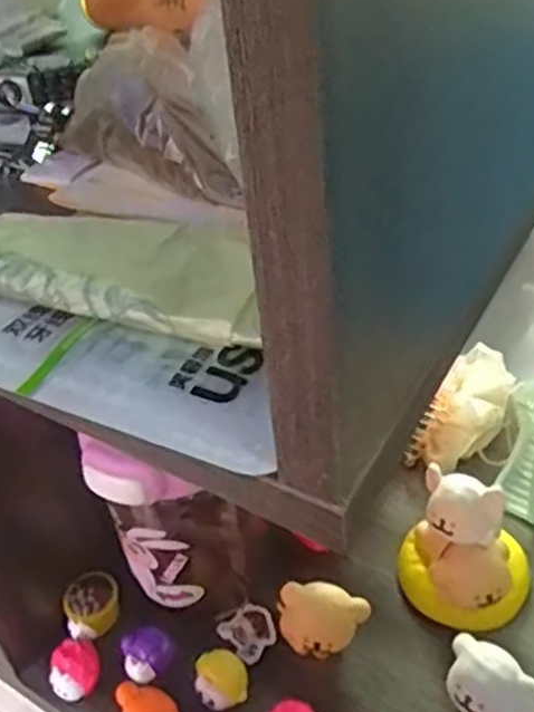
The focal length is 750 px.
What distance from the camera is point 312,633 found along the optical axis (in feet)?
1.39

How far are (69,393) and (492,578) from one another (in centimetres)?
32.0

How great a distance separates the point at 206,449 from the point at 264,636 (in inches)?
12.04

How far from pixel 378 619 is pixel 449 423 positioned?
146 mm

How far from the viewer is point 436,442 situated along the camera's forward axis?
538 millimetres

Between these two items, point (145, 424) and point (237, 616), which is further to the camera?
point (237, 616)

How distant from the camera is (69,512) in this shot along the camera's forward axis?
50.9 cm

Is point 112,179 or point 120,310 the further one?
point 112,179

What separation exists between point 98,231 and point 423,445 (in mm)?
348

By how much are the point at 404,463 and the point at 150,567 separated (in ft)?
0.65

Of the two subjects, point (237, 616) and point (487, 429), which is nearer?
point (237, 616)

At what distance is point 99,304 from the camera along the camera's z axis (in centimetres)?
21.9

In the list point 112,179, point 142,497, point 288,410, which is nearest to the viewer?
point 288,410

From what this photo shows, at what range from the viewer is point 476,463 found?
1.772 ft

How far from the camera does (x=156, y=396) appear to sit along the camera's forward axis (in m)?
0.20

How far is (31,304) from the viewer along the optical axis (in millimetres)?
236

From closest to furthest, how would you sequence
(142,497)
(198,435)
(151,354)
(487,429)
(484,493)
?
(198,435) < (151,354) < (142,497) < (484,493) < (487,429)

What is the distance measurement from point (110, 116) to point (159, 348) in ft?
0.35

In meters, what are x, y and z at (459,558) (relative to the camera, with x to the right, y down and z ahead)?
(0.110, 0.115, 0.448)

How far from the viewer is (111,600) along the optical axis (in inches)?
18.11

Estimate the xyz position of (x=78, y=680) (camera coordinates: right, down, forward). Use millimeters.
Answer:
(-105, 178, 434)

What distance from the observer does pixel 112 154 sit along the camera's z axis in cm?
28.2

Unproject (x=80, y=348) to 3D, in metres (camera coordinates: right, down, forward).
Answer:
(-0.054, -0.002, 0.216)
